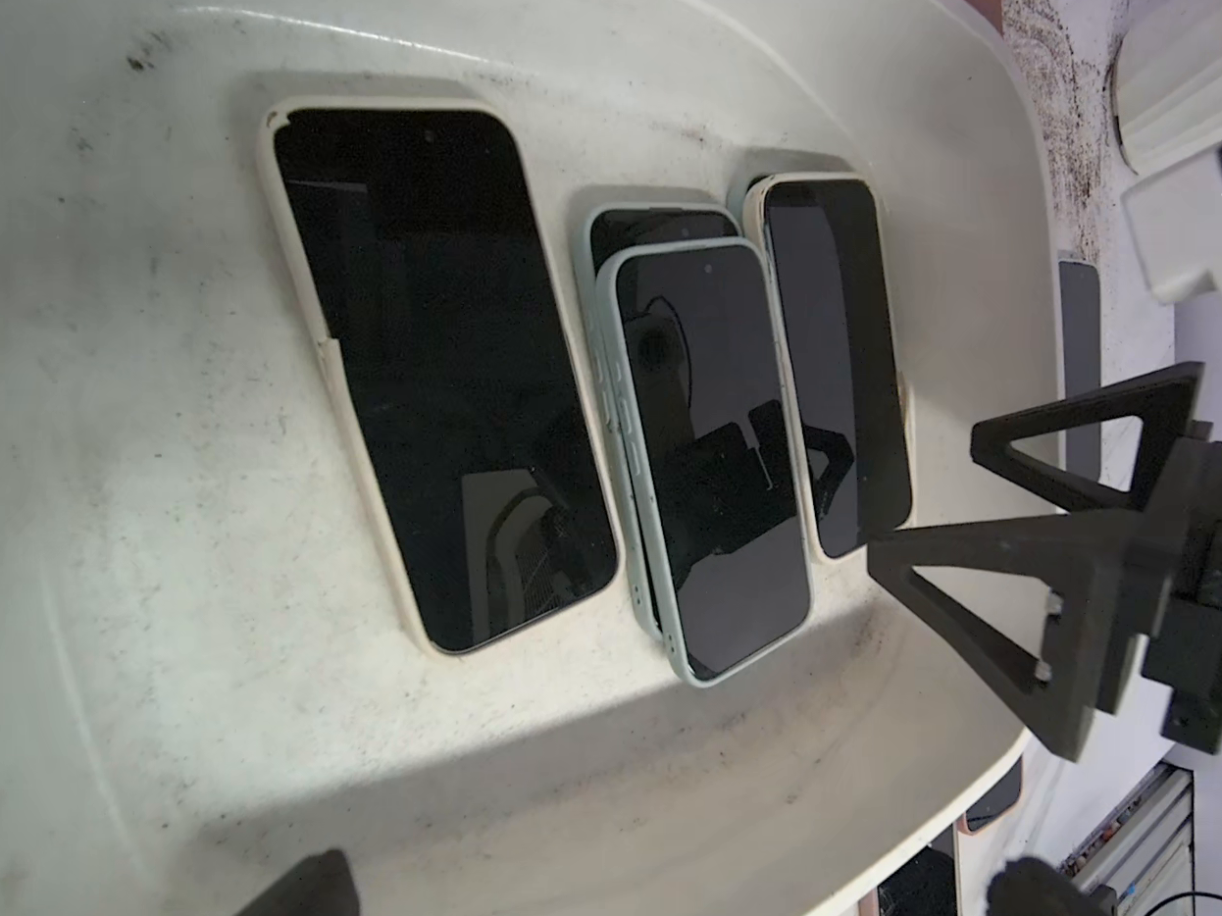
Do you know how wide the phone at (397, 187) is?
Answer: Probably around 72 millimetres.
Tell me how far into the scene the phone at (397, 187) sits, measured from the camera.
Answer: Looks like 189 millimetres.
